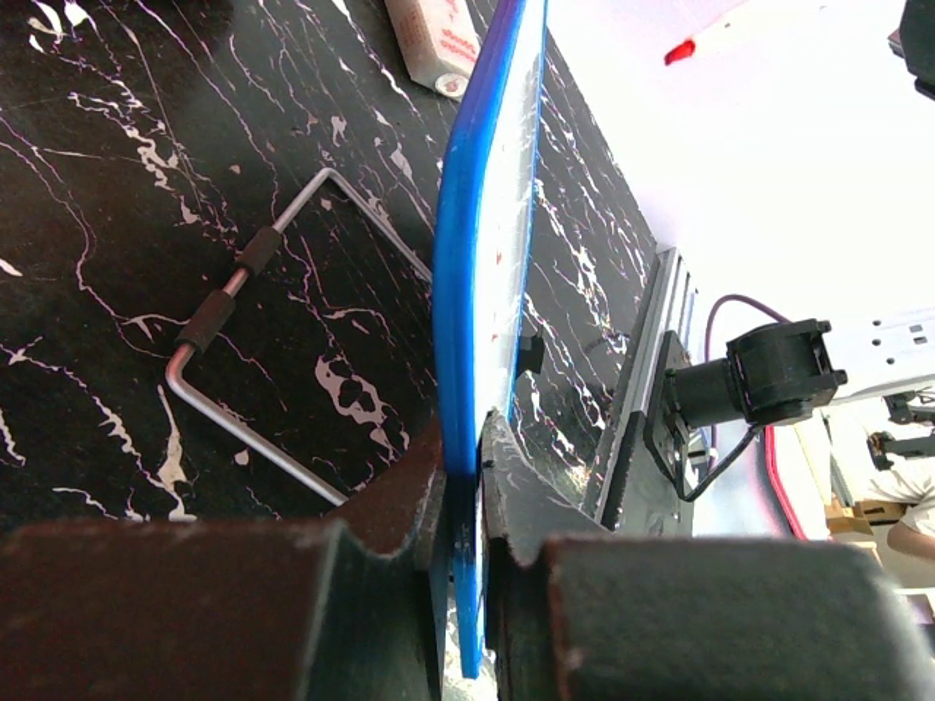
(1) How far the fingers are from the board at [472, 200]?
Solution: 3.3 inches
